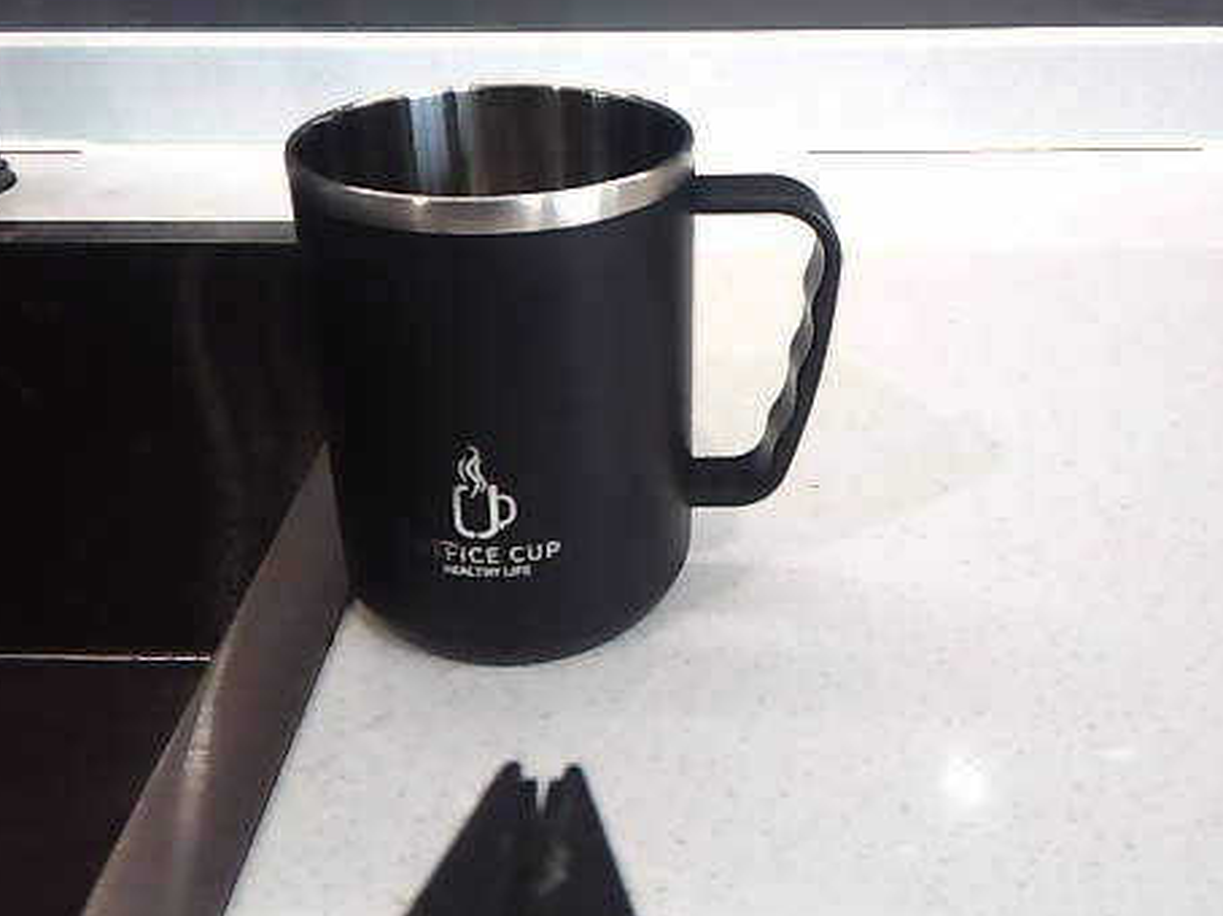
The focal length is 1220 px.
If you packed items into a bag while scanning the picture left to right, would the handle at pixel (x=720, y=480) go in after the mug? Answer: yes
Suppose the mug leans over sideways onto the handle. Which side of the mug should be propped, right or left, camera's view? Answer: right
